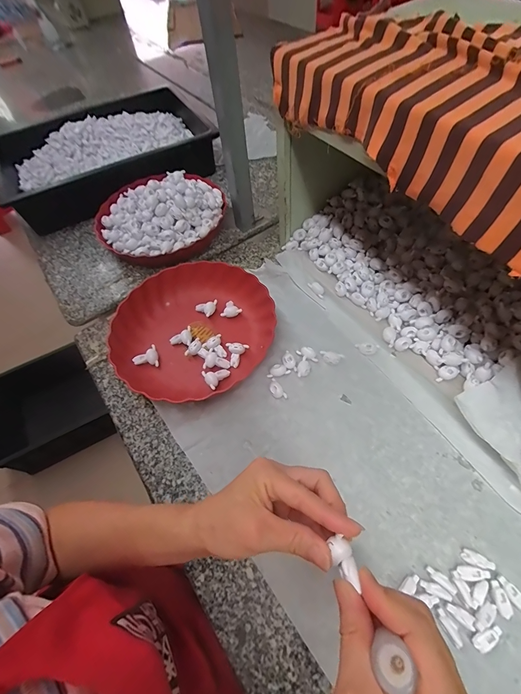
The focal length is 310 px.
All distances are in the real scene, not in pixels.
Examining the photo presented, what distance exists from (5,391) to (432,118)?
159.6cm

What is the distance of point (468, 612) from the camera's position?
0.999 feet

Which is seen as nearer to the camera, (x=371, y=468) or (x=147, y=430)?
(x=371, y=468)

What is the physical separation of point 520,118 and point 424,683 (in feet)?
1.186

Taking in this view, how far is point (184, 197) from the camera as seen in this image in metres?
0.573

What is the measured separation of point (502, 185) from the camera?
0.231 meters

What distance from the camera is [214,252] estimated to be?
24.32 inches

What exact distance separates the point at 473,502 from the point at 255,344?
336 mm

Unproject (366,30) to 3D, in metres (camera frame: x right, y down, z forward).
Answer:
(0.113, -0.340, 0.338)

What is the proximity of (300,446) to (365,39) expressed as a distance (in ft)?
1.536

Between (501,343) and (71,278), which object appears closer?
(501,343)

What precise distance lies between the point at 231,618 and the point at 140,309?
426 millimetres

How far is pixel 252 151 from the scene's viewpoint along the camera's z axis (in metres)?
0.809

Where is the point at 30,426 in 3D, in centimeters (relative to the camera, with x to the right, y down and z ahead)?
(-84.5, 29.3, 115.6)

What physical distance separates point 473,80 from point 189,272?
42.1 centimetres

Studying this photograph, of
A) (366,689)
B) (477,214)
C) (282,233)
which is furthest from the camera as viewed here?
(282,233)

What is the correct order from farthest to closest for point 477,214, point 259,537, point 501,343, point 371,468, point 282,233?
point 282,233 → point 501,343 → point 371,468 → point 477,214 → point 259,537

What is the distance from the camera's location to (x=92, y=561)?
0.281 metres

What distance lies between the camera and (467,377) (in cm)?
40.9

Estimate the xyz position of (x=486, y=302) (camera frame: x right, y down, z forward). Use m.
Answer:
(0.325, -0.064, 0.452)

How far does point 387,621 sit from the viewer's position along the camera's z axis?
0.594 feet

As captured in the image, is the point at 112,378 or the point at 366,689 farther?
the point at 112,378

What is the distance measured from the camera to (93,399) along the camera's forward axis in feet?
3.820
